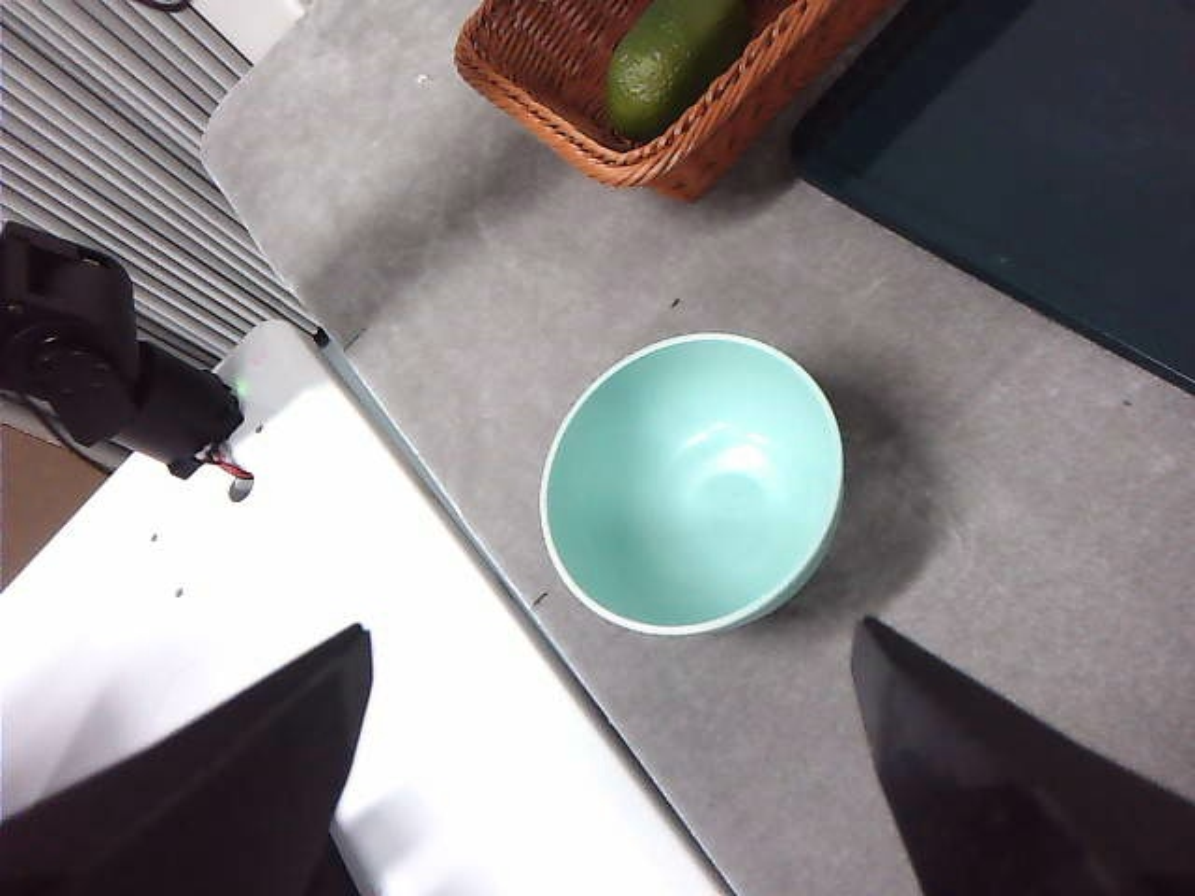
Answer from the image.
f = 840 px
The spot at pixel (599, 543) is 3 centimetres above the table.
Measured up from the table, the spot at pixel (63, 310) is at 14 centimetres.
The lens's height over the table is 33 centimetres.
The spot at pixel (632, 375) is 5 centimetres above the table.
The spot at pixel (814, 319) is 0 centimetres above the table.
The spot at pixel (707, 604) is 2 centimetres above the table.
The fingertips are 22 centimetres off the table.
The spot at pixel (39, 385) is 12 centimetres above the table.
